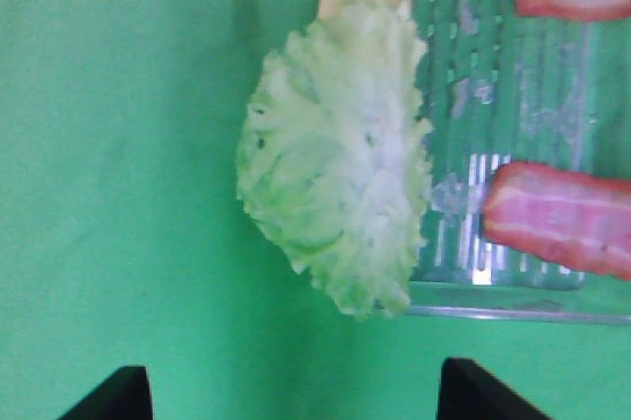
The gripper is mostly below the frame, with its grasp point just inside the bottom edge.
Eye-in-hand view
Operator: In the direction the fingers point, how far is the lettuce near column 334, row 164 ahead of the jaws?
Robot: 4.1 in
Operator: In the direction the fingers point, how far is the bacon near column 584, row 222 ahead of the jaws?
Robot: 6.0 in
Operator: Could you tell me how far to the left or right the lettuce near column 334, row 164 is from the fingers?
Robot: Right by 0.7 in
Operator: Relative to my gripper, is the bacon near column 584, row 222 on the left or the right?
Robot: Right
